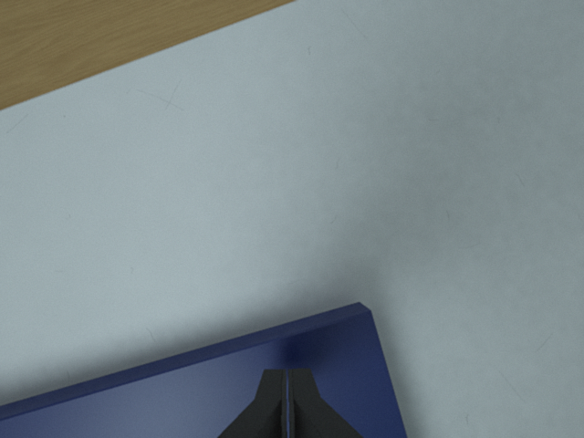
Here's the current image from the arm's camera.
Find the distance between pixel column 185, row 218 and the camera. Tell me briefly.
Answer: About 188 millimeters from the camera.
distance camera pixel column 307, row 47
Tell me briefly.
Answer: Estimated at 197 millimeters.
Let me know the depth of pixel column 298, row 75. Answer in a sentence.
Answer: It's roughly 195 millimeters from the lens.
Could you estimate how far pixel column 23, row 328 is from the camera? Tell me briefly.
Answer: 181 millimeters from the camera.
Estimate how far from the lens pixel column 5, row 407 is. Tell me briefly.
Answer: 171 millimeters from the camera.
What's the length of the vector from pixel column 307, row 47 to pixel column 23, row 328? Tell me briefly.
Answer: Close to 211 millimeters.
